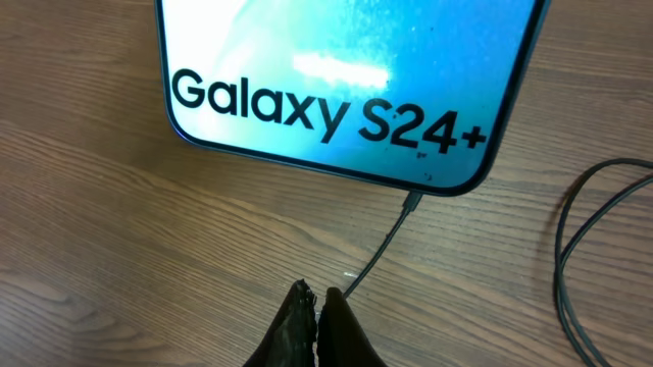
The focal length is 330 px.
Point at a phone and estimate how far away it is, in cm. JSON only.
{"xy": [359, 90], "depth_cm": 6.3}
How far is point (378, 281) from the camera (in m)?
0.31
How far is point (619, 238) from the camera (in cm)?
27.9
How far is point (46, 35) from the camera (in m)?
0.46
